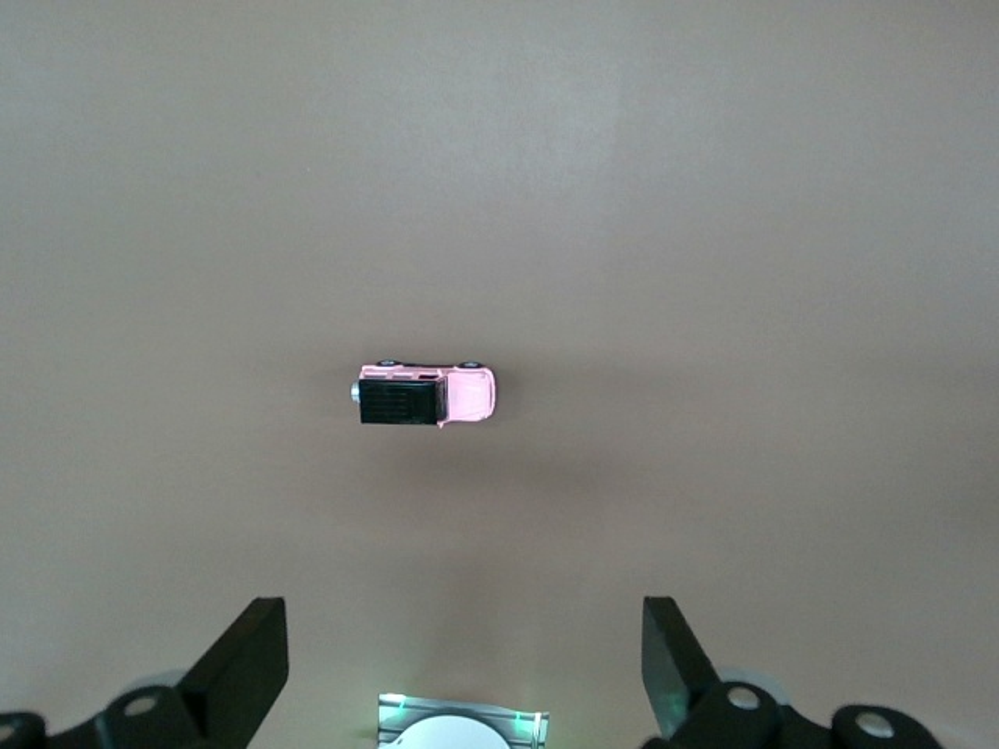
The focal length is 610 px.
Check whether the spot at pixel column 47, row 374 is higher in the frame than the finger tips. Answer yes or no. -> Yes
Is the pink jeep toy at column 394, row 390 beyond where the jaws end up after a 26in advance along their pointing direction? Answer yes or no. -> No
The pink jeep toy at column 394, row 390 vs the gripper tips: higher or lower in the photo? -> Higher
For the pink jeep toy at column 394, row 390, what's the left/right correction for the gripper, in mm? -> left 89
